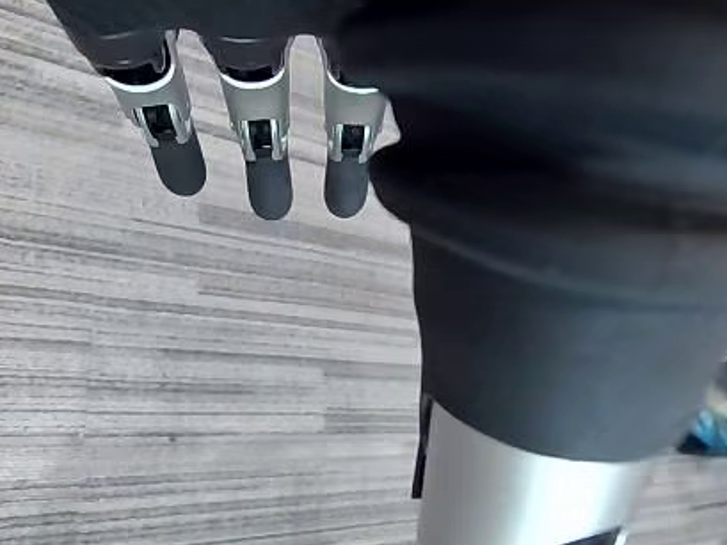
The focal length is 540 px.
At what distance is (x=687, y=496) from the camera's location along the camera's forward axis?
3.587 feet

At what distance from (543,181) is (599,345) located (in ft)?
0.067

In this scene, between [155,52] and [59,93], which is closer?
[155,52]

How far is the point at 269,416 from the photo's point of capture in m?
0.654

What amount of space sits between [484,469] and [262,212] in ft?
0.477

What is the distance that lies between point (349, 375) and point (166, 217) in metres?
0.307

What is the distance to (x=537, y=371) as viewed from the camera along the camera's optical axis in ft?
0.215

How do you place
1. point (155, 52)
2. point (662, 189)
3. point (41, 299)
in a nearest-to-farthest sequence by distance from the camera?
point (662, 189) < point (155, 52) < point (41, 299)

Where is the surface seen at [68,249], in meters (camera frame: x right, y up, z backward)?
(-0.314, 0.024, -0.578)

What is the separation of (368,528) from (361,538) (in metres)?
0.015

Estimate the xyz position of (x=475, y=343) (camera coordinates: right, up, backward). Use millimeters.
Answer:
(14, -9, -68)

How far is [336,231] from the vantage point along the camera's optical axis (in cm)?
76.2

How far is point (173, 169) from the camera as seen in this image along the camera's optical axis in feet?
0.560

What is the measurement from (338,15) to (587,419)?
0.061m

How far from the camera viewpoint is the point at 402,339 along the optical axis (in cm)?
78.3

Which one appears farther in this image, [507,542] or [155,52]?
[155,52]

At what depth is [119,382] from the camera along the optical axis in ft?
1.903

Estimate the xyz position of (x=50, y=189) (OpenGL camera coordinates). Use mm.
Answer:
(-333, 89, -579)

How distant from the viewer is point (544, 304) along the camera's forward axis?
6.1 centimetres

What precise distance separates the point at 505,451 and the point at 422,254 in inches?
1.14

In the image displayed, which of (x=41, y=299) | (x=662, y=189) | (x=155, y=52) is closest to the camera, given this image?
(x=662, y=189)

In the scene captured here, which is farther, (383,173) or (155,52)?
(155,52)

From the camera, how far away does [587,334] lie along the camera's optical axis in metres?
0.062
